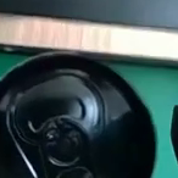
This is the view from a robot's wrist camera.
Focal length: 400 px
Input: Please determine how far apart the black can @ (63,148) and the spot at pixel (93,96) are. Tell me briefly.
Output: ~1.7 centimetres
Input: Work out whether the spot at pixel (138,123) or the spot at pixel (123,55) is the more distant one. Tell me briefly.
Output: Looks like the spot at pixel (123,55).
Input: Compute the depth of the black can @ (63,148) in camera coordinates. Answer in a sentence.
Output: Its depth is about 11.2 centimetres.
